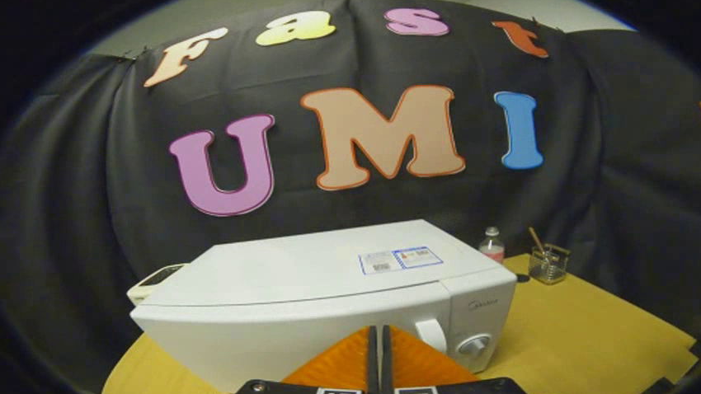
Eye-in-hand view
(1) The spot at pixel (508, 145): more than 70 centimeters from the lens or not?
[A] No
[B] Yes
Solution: A
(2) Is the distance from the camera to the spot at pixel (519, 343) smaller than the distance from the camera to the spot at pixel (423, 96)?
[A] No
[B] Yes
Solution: B
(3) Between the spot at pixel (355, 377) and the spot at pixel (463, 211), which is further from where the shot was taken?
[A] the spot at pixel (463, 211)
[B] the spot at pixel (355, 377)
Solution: A
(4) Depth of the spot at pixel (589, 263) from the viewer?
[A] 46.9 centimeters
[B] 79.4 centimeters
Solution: A
